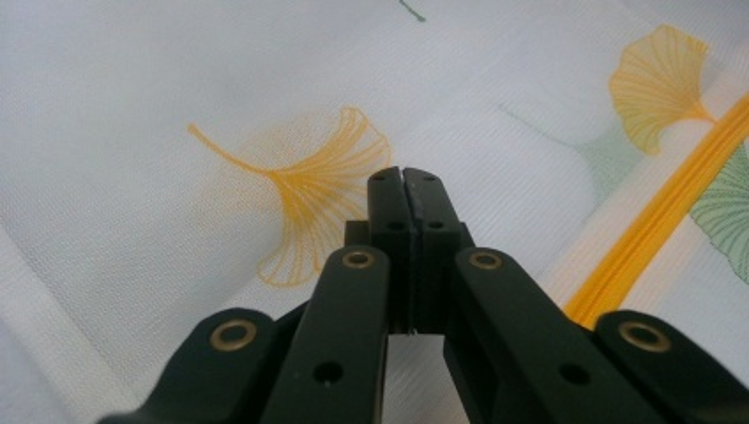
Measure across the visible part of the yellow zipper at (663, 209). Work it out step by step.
Physical size ≈ 1.1 cm
Endpoints: (651, 200), (679, 221)
Apparent size = √((679 − 651)² + (221 − 200)²) = 35 px
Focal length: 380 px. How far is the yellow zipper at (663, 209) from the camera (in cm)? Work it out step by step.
Distance = focal length × physical size ÷ apparent size = 380 × 1.1 ÷ 35 = 11.9 cm
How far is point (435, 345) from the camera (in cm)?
10.0
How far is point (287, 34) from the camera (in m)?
0.137
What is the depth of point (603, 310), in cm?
11.1
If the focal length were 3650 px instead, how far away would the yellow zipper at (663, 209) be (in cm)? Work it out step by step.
Distance = focal length × physical size ÷ apparent size = 3650 × 1.1 ÷ 35 = 114.7 cm
